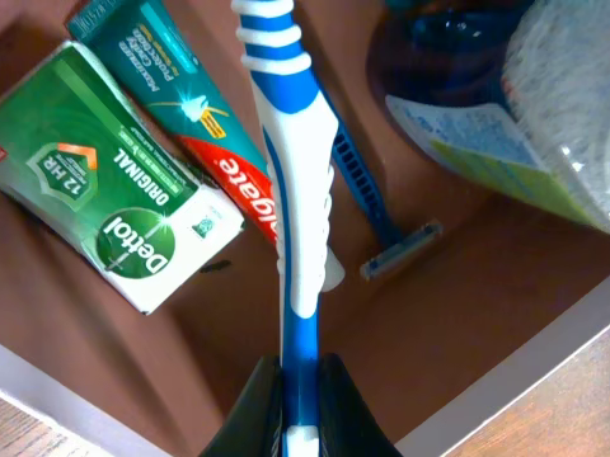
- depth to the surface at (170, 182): 6 inches.
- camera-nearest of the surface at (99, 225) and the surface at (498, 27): The surface at (498, 27).
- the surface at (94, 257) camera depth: 6 inches.
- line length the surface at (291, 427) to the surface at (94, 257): 4 inches.
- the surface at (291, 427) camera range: 3 inches.
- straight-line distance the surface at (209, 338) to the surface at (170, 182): 4 inches.
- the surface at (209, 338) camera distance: 8 inches.
